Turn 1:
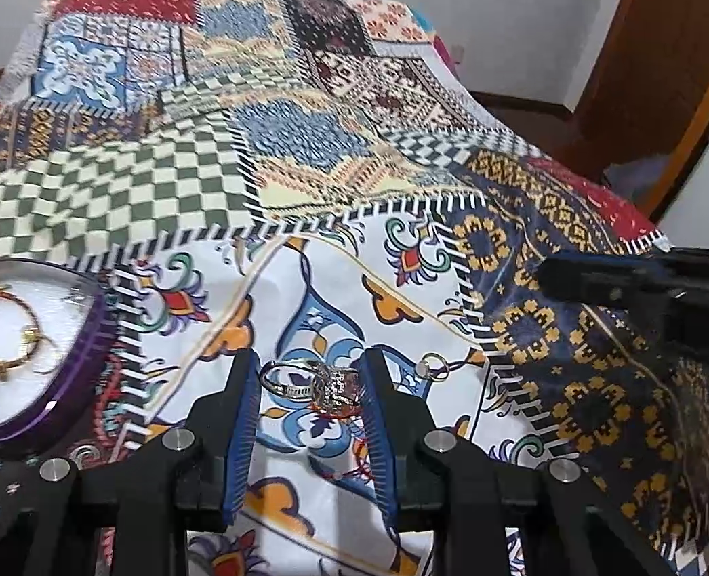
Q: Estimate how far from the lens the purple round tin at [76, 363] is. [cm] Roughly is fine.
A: 15
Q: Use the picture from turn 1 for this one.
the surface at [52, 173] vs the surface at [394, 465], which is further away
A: surface at [52, 173]
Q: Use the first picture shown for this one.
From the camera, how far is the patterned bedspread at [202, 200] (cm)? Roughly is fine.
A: 23
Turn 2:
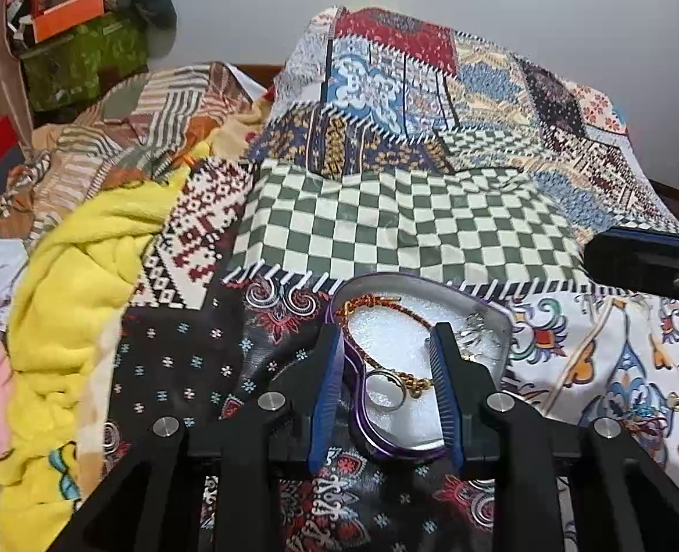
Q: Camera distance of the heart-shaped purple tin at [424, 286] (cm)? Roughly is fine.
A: 20
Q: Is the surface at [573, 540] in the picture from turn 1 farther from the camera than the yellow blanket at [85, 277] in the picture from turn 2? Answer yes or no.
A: no
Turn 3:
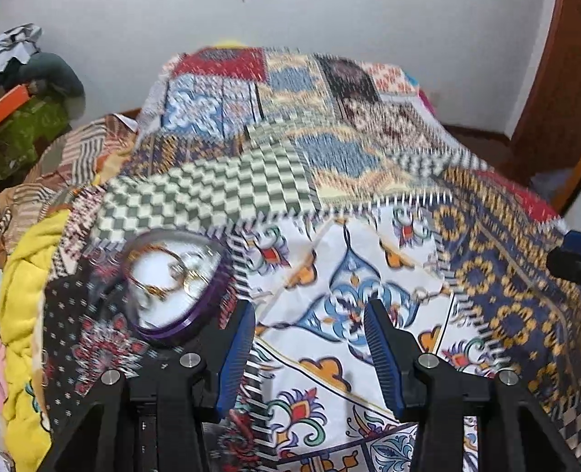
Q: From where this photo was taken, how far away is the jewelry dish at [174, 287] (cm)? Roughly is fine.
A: 21
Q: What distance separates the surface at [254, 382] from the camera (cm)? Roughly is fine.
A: 18
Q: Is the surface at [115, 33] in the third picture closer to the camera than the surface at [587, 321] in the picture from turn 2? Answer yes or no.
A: no
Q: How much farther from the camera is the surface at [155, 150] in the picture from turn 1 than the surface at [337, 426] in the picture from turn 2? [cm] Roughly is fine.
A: 8
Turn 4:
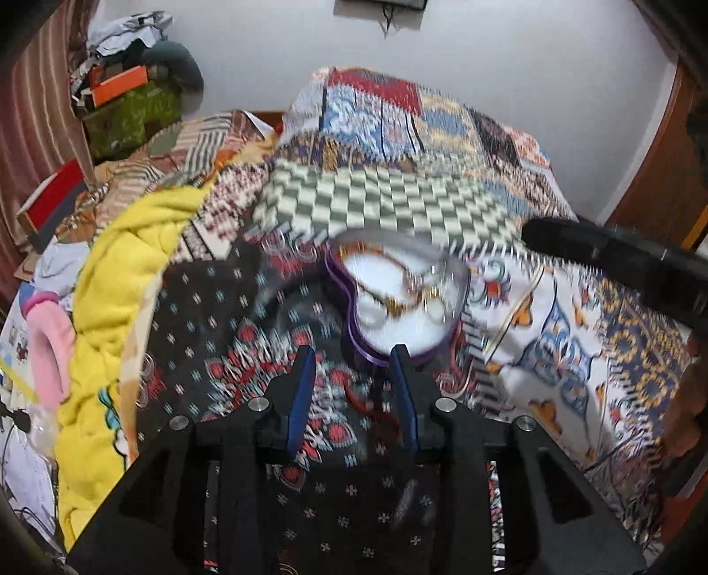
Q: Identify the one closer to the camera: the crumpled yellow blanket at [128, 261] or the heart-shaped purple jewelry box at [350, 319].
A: heart-shaped purple jewelry box
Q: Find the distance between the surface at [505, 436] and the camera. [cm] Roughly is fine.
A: 6
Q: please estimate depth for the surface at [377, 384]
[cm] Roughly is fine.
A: 15
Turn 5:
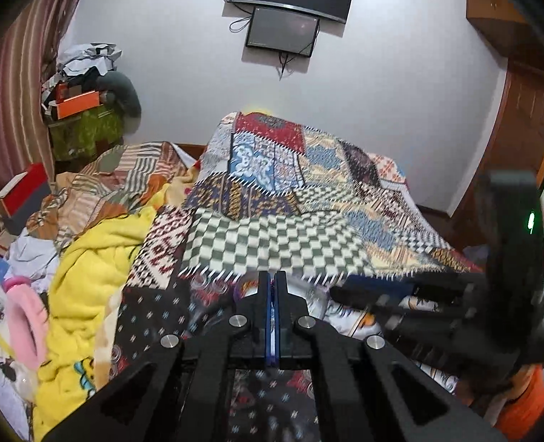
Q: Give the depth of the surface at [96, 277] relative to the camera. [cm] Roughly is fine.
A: 24
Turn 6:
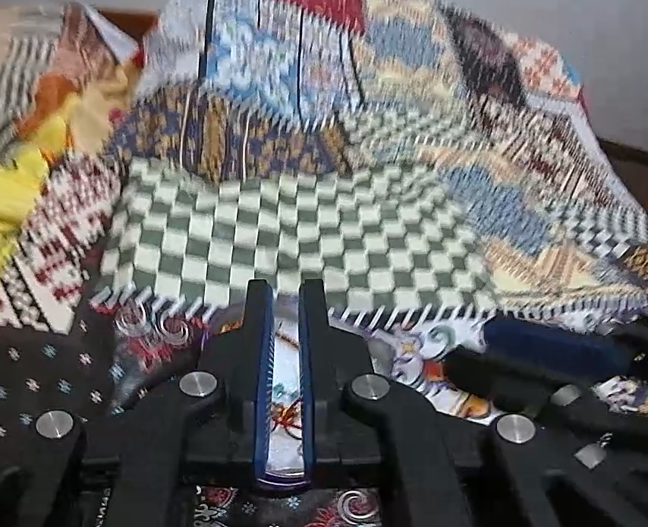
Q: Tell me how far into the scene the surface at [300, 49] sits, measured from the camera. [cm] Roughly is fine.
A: 56
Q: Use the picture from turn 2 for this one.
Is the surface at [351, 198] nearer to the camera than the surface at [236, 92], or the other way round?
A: surface at [351, 198]
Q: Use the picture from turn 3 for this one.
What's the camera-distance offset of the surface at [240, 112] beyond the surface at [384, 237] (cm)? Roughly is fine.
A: 30
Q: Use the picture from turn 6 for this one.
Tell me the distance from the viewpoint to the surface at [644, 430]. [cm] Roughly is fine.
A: 10
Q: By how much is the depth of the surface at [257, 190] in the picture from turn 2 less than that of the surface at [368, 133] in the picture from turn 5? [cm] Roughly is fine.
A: 115
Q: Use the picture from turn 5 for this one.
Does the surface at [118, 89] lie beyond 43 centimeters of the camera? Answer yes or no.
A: yes
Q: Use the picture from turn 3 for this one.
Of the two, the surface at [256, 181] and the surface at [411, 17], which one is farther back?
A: surface at [411, 17]
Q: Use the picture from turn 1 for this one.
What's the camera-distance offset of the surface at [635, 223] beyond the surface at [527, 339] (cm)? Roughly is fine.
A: 6
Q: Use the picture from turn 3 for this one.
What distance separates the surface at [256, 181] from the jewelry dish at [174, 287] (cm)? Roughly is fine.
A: 14
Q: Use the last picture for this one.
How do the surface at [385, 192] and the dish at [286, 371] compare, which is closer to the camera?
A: dish at [286, 371]
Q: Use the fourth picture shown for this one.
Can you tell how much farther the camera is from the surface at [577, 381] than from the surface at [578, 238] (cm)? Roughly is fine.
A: 8
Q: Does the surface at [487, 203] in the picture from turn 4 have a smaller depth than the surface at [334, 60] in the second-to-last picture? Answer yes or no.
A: yes
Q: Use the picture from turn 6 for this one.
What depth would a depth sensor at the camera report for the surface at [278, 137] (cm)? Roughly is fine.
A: 49
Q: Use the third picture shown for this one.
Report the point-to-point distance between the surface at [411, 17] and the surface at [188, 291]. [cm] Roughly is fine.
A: 167
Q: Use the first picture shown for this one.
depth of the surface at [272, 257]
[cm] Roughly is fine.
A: 22
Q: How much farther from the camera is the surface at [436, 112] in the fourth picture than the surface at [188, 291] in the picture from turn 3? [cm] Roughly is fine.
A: 36
